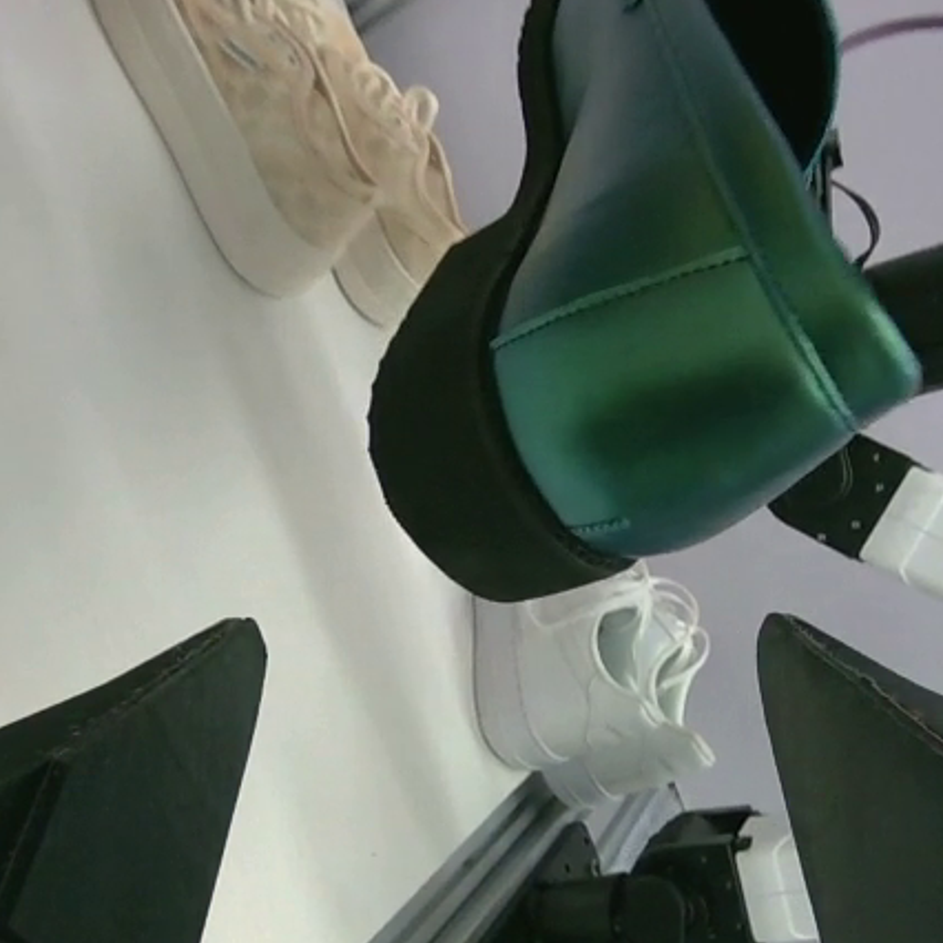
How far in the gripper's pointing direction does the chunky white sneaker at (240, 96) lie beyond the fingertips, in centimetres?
40.6 cm
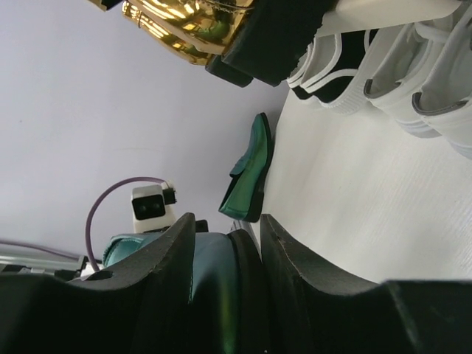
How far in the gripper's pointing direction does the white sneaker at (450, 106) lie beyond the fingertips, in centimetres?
8.6 cm
